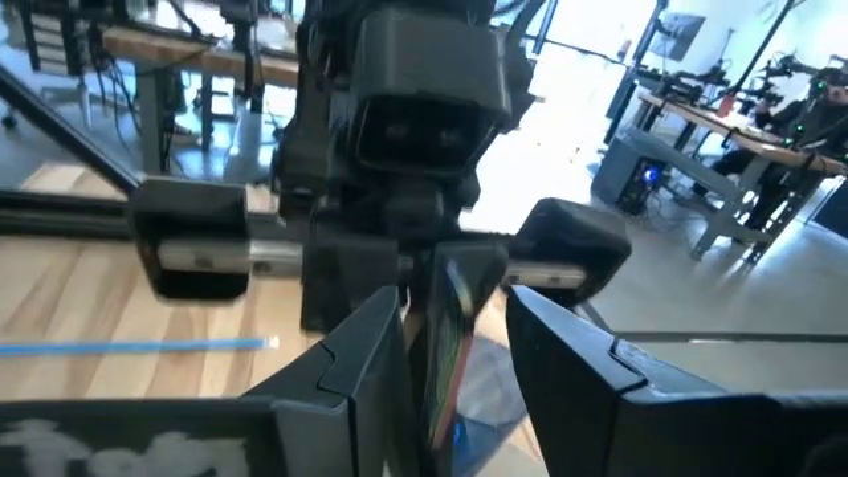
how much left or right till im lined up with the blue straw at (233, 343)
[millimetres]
205mm left
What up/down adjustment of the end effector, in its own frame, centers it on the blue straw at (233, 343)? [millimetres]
205mm down
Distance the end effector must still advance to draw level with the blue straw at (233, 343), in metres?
Approximately 0.277m
